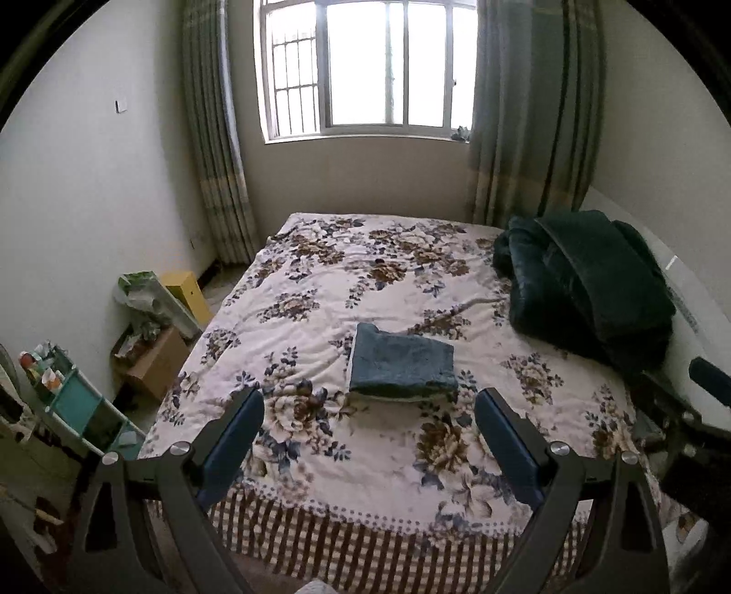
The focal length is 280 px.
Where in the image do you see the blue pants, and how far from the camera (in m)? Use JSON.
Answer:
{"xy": [401, 363], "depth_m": 0.772}

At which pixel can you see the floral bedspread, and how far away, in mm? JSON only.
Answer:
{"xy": [320, 292], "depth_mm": 1103}

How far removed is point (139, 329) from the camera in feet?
3.87

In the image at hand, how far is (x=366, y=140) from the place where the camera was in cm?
150.9

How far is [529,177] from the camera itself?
141.8cm

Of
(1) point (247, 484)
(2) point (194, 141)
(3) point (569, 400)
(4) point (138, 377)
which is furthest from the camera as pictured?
(2) point (194, 141)

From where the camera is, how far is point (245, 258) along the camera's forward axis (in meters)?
2.06

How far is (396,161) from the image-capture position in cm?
157.4

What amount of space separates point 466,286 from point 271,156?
1531mm

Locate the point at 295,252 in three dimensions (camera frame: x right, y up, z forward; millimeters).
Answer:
(-361, 274, 1340)

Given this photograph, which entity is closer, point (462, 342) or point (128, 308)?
point (462, 342)

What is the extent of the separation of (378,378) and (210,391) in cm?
53.4

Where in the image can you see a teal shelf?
(78,402)

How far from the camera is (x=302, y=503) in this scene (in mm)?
519

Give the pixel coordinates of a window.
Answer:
(365, 64)

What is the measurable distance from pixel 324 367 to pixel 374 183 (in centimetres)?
132.0

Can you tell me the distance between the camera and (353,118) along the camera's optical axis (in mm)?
1549

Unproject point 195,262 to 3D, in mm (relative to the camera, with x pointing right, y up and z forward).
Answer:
(-1328, 350, 1831)

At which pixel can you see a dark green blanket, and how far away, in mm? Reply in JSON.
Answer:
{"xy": [593, 278], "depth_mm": 744}

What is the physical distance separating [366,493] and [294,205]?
72.77 inches

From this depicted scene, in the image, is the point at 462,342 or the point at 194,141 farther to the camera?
the point at 194,141

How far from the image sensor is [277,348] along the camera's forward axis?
2.906 feet
